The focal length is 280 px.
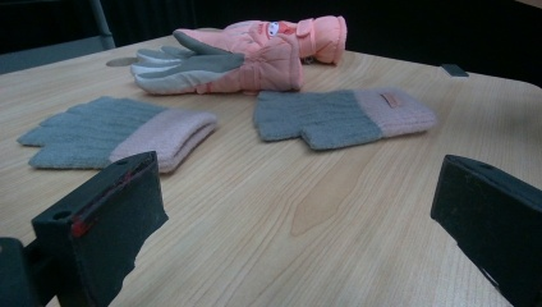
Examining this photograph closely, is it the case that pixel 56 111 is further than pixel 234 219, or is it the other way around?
pixel 56 111

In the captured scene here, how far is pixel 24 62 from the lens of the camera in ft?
4.20

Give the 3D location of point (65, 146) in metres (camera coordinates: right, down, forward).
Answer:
(-0.166, -0.006, 0.222)

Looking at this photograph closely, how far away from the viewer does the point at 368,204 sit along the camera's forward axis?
0.18 m

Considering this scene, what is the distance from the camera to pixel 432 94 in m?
0.32

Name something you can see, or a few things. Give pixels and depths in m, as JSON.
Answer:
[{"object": "knit gloves", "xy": [115, 131], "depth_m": 0.239}, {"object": "ski glove", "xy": [249, 54], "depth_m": 0.320}]

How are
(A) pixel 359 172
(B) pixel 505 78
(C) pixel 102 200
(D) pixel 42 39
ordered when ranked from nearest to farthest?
(C) pixel 102 200 → (A) pixel 359 172 → (B) pixel 505 78 → (D) pixel 42 39

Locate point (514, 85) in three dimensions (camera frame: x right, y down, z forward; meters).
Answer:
(0.309, -0.087, 0.350)

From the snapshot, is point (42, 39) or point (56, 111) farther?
point (42, 39)

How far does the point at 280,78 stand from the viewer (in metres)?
0.29

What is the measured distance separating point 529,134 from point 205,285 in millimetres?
300

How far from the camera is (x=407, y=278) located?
0.14 metres

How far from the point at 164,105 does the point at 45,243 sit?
26.2 centimetres

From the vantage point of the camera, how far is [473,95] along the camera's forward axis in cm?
32.1

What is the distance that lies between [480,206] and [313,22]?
380 mm

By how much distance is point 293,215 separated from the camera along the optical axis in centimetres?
17.2

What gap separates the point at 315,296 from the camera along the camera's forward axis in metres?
0.13
